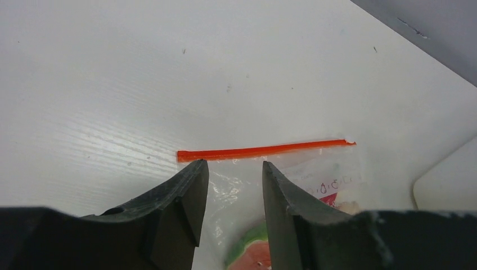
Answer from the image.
Query: Check whether the orange-red strip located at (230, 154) sits less than 3 in away from the jaw tips. Answer yes or no.
Result: No.
